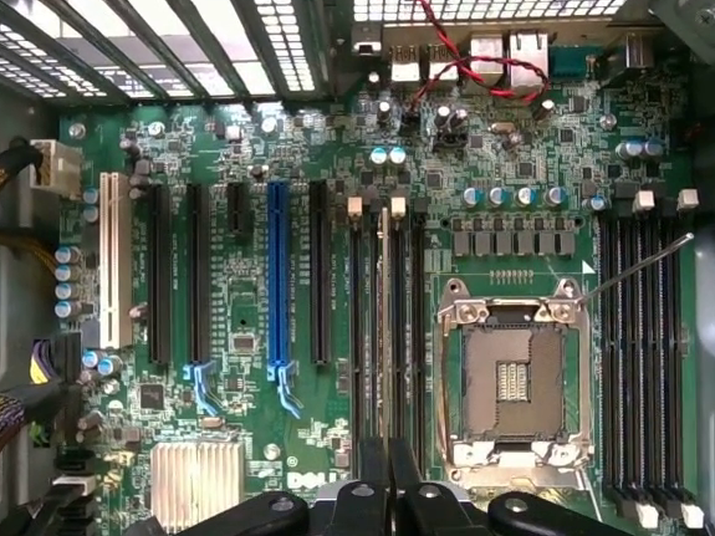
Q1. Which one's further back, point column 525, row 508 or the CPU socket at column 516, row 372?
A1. The CPU socket at column 516, row 372

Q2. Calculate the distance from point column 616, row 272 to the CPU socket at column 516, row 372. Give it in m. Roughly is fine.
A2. 0.07 m

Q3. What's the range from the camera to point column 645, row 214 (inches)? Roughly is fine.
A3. 9 in

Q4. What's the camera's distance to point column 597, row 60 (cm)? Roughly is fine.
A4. 24 cm

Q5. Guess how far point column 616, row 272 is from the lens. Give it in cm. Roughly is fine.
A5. 24 cm

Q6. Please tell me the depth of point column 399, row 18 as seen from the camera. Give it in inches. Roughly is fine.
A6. 8 in

